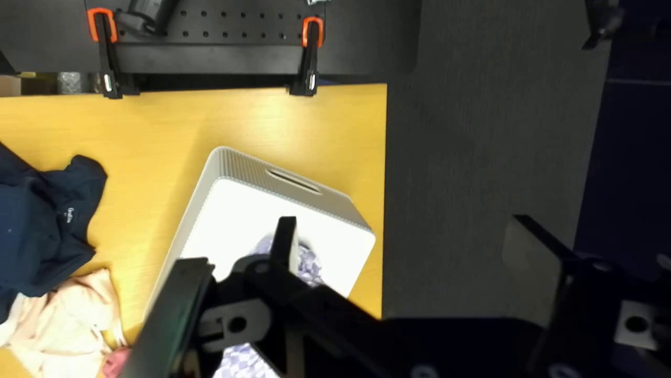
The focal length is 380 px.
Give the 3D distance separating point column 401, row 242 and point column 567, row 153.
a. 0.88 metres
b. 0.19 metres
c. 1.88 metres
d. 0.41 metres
a.
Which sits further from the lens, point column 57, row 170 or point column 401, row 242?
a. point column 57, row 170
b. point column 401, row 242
b.
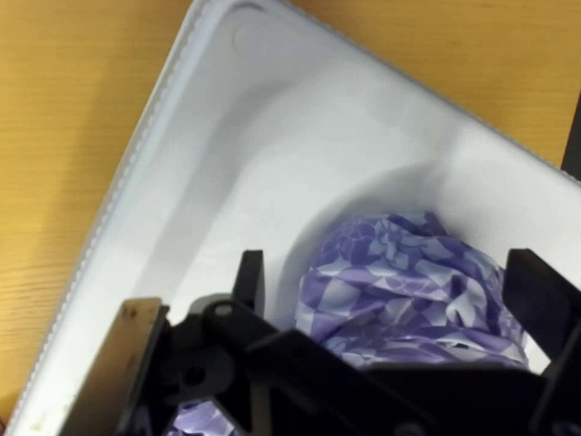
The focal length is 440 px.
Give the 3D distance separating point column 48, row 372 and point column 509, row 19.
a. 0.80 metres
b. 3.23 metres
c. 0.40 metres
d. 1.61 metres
c.
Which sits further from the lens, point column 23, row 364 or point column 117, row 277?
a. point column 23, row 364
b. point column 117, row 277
a.
